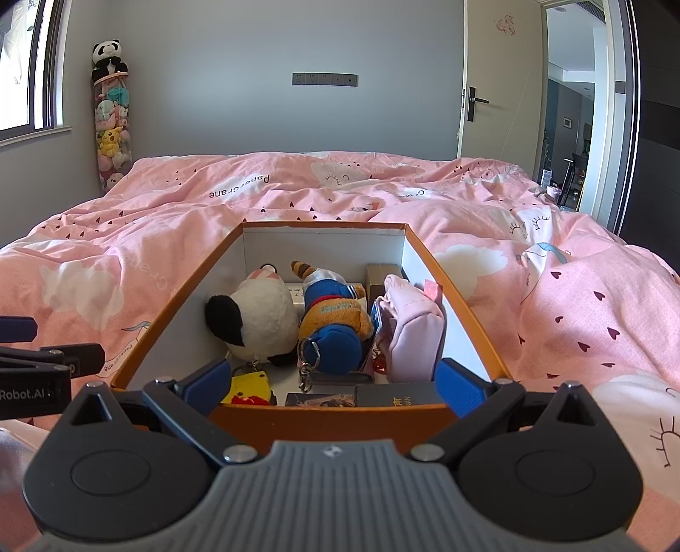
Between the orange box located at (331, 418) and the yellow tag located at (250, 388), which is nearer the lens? orange box
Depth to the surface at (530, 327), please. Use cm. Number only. 31.2
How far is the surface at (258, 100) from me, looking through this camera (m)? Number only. 1.781
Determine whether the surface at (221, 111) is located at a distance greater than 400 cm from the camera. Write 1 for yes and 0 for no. 0
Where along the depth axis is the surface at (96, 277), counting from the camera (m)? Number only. 0.335
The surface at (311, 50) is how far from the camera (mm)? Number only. 1650
